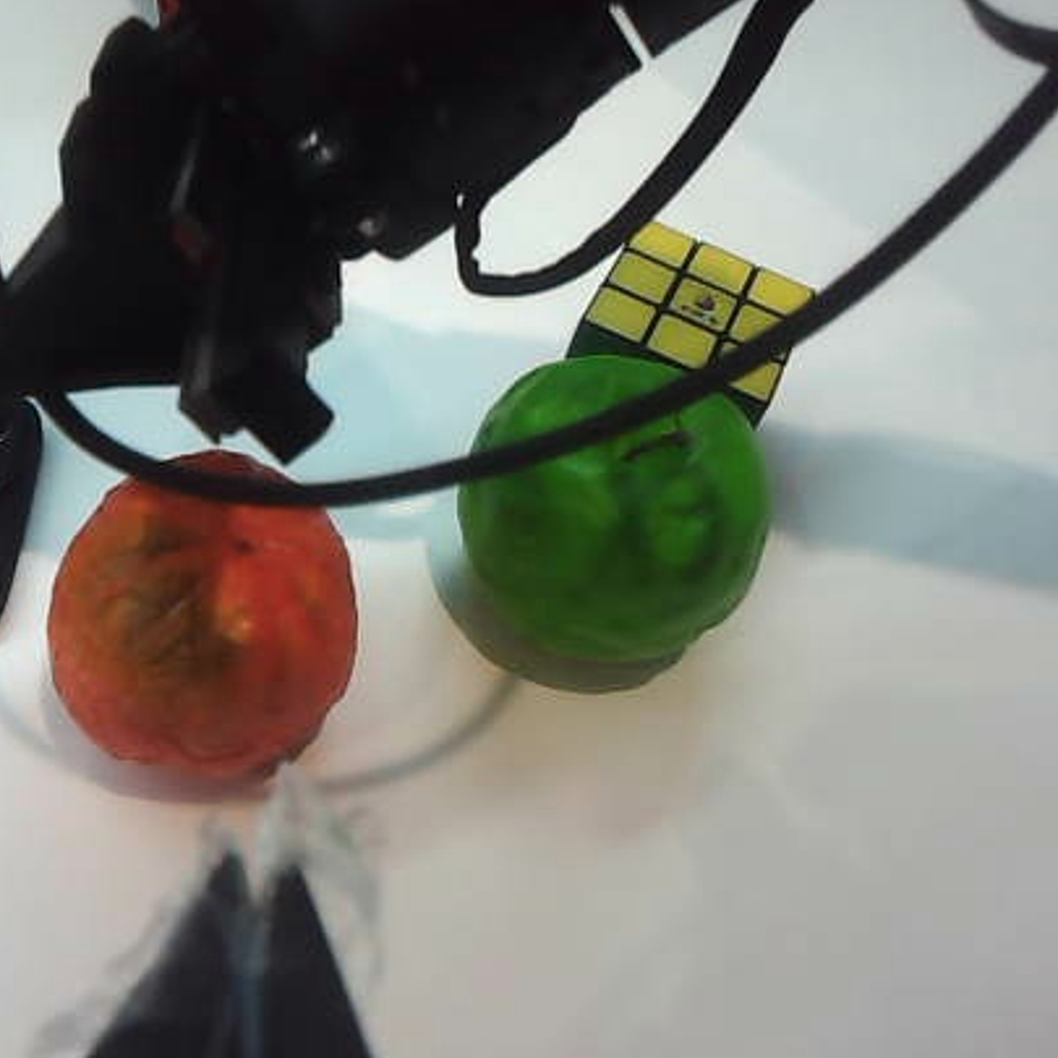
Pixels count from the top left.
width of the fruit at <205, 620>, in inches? ~2.7 inches
